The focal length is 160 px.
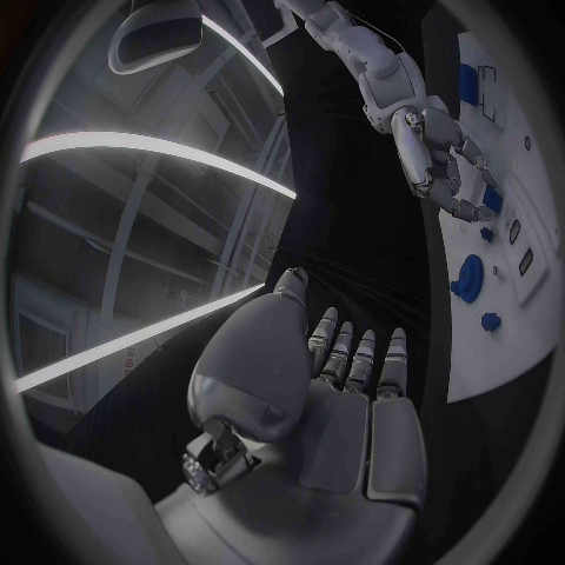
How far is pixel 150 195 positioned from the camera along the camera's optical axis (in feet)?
5.08

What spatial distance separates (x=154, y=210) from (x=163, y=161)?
1.853ft

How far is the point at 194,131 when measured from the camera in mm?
1861

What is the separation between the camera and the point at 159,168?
1566 millimetres

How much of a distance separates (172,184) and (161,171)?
22.3cm

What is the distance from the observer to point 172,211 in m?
1.86

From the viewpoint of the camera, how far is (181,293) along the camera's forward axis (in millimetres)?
2263

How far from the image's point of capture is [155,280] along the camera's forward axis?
1.94 m

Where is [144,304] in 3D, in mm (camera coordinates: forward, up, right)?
(1849, -248, -2140)

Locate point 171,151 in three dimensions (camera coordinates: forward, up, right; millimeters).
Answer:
(1076, 1002, -1076)

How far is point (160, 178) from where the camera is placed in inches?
63.76

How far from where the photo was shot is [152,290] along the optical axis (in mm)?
1924

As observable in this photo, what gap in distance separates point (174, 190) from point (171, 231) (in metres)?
0.49

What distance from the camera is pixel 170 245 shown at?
1953 mm

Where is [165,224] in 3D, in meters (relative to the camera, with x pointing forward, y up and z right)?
(1.815, 0.674, -1.691)
